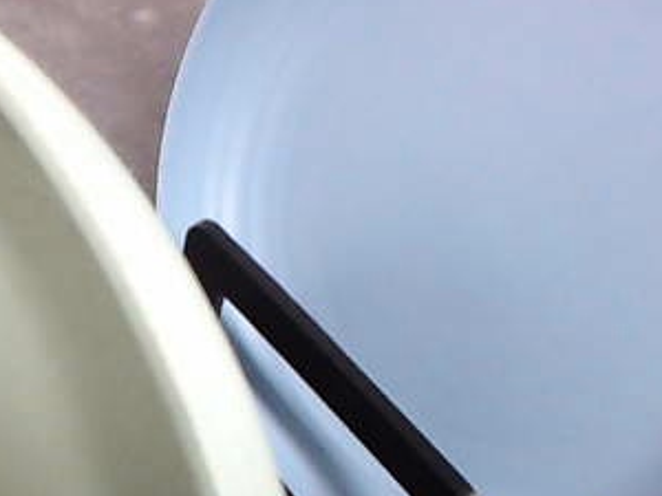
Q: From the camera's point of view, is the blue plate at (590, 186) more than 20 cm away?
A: Yes
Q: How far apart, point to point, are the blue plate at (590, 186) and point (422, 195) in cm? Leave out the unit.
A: 4.7
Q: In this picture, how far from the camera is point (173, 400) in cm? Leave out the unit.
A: 10.9
